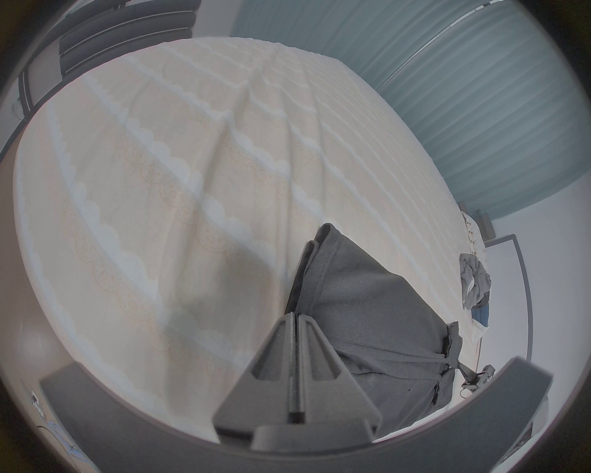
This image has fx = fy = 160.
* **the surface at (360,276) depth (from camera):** 160 millimetres.
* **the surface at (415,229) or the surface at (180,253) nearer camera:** The surface at (180,253).
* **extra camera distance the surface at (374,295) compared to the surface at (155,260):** 81 millimetres.
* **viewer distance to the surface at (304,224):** 153 millimetres.
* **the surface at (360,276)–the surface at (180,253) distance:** 165 millimetres.
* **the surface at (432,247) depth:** 308 millimetres.
